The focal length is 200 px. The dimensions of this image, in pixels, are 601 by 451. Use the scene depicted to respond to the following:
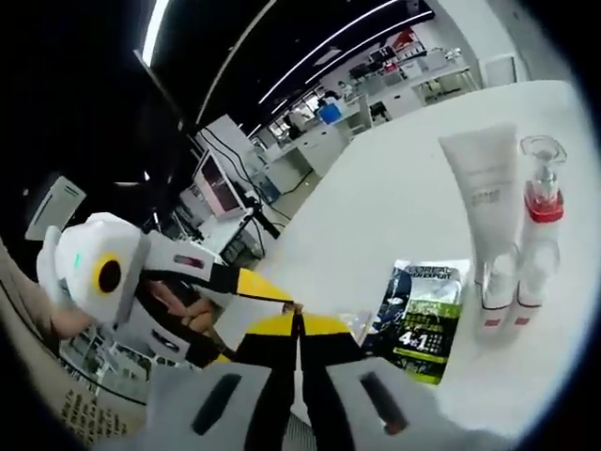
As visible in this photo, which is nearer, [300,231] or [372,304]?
[372,304]

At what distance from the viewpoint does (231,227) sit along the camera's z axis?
63.2cm

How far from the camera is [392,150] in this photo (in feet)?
1.94

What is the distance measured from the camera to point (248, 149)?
3807 millimetres

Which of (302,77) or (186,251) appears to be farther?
(302,77)

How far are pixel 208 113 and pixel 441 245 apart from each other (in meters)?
4.81

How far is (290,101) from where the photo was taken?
4521 millimetres

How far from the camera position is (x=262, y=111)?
4.64 m

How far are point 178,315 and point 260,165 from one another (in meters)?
3.90

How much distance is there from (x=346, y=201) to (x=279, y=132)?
16.441 feet

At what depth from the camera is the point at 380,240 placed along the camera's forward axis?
0.34 meters

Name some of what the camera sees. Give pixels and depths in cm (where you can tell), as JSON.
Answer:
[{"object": "white tube", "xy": [484, 206]}, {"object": "red collar", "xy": [537, 203]}, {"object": "dark green-and-black sachet", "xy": [420, 320], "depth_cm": 18.3}]

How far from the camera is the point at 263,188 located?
3.81 m

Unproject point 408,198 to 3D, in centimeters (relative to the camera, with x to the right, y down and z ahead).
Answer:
(23.3, -5.7, 37.1)

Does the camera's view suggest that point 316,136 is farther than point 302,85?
No

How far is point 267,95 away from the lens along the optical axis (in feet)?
14.25

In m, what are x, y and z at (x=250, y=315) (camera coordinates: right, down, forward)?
(-0.114, 0.214, 0.430)

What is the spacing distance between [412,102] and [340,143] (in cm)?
117.2
